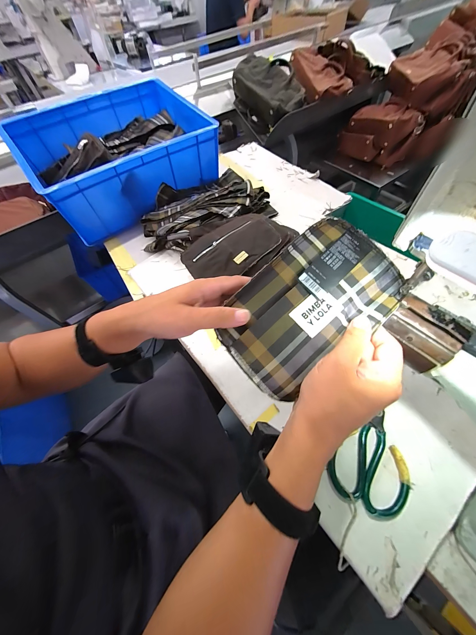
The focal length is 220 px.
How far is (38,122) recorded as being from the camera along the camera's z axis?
0.604 m

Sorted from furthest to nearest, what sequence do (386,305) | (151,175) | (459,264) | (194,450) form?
(151,175) → (194,450) → (386,305) → (459,264)

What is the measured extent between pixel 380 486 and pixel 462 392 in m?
0.165

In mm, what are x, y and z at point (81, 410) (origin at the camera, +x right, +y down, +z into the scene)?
(-334, 200, 469)

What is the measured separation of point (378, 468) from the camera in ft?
0.950

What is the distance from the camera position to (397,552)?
24.5cm

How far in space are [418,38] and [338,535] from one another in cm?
260.2

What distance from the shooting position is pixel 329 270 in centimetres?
23.8

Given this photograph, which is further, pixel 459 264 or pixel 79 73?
pixel 79 73

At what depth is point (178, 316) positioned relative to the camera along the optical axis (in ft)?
0.726

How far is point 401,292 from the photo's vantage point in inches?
8.93

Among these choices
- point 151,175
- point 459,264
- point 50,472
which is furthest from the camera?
point 151,175

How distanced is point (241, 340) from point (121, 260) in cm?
48.9

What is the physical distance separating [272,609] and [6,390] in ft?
1.172

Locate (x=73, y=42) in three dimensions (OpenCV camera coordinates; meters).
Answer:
(-1.109, -1.851, 1.512)

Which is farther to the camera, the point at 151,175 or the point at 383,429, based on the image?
the point at 151,175

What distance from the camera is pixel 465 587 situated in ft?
0.789

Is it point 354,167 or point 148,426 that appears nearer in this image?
point 148,426

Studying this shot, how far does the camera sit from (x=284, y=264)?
0.813 feet

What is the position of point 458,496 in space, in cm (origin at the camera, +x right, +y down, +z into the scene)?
(27.5, 22.2, 26.5)

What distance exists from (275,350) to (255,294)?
67mm

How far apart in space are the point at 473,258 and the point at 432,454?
304 millimetres

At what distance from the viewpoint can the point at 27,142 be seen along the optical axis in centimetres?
61.6
